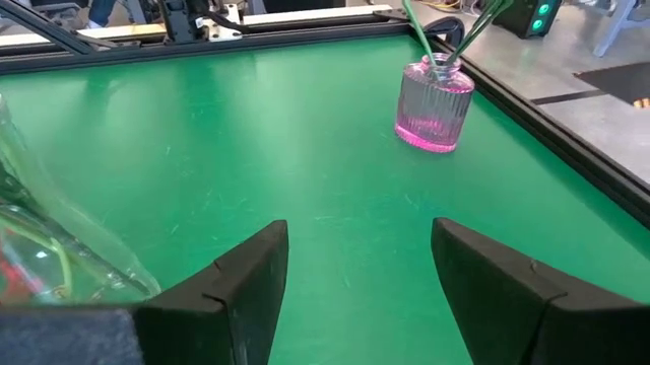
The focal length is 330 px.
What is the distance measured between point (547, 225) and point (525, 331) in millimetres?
243

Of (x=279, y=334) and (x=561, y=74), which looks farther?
(x=561, y=74)

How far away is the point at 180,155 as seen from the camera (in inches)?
12.90

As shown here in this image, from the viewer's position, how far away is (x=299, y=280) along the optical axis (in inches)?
8.88

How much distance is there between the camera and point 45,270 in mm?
153

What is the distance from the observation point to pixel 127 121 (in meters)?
0.38

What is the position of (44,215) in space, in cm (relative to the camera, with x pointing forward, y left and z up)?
(14.0, 12.1, -1.4)

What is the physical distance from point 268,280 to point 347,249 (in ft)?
0.55

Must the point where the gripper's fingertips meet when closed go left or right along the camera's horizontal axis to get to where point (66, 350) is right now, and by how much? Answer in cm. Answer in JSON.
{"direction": "left", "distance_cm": 3.9}

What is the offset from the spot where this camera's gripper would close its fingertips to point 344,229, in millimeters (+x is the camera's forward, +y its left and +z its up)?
(149, -5, -17)

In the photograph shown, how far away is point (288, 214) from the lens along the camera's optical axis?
269 millimetres

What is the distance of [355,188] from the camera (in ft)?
0.96

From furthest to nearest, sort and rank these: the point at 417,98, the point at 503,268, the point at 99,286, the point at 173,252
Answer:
the point at 417,98 → the point at 173,252 → the point at 99,286 → the point at 503,268

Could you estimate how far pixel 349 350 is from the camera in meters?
0.19

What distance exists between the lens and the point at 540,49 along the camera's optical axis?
2.82 m

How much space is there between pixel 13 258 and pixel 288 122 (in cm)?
26.8

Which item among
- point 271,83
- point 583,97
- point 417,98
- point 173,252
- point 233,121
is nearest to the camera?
point 173,252

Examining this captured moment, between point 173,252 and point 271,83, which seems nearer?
point 173,252

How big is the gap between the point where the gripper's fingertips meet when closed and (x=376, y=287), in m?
0.13

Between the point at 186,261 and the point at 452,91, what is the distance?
0.851 feet

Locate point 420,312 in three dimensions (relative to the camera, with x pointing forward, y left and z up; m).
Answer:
(0.208, -0.061, -0.082)

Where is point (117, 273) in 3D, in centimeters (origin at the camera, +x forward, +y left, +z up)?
(19.1, 12.2, -5.2)

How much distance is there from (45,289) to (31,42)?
0.56 m

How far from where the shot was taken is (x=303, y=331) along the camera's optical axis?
0.20 meters

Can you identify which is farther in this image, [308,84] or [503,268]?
[308,84]

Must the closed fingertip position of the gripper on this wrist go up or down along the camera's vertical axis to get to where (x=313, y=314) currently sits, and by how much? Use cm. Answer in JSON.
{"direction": "down", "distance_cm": 6.5}

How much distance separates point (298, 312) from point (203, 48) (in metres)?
0.46
